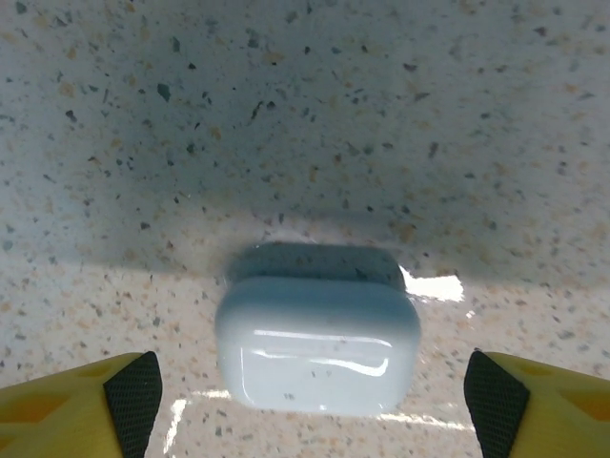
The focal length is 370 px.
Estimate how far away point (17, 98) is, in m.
0.101
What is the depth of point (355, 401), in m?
0.110
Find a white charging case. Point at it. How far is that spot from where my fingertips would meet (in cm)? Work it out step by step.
Where the fingertips would meet: at (311, 371), depth ≈ 9.3 cm
White charging case: at (310, 345), depth ≈ 10.3 cm
Forward = object depth - fingertip depth = 10.3 - 9.3 = 1.0 cm
Right of the fingertips ≈ 0.0 cm
Down from the fingertips ≈ -0.3 cm
Distance = √(forward² + right² + down²) = √(1.0² + 0.0² + (-0.3)²) = 1.0 cm
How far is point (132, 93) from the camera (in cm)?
9.8
